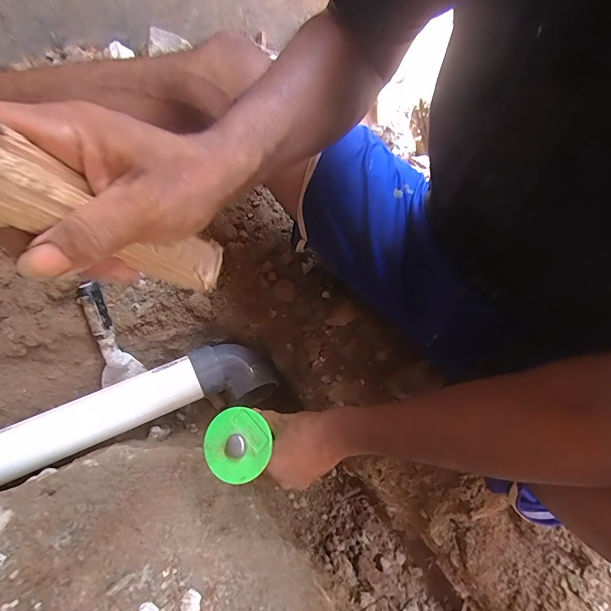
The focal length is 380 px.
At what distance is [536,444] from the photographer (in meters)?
0.284

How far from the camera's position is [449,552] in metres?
0.543

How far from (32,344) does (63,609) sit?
0.385m

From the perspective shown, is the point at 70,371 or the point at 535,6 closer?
the point at 535,6

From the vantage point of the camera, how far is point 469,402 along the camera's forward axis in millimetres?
343

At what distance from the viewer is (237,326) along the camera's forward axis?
0.687 m

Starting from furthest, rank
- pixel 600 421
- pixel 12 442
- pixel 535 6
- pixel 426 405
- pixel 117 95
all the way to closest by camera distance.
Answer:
pixel 12 442
pixel 117 95
pixel 426 405
pixel 535 6
pixel 600 421

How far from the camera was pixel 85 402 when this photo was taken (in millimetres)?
592

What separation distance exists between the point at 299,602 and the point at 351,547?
0.601ft

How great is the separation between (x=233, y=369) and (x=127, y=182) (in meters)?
0.479

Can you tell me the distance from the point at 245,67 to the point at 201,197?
36.8cm

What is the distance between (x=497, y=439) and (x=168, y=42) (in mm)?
717

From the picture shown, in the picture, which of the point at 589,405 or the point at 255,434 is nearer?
the point at 589,405

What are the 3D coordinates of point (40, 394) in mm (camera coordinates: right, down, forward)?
(-448, 150, 649)

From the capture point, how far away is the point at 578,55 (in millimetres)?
285

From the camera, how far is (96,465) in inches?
20.86

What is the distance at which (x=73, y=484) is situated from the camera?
482 millimetres

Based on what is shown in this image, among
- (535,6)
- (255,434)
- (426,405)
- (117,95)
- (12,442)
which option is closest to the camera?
(535,6)

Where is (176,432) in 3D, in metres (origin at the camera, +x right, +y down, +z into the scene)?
(-0.223, 0.220, 0.665)

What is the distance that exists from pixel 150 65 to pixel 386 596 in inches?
32.74

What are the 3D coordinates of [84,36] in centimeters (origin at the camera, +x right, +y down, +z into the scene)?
(-35.6, -43.2, 61.6)

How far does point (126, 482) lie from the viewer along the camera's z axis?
0.492m

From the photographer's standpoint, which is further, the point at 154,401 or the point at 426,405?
the point at 154,401
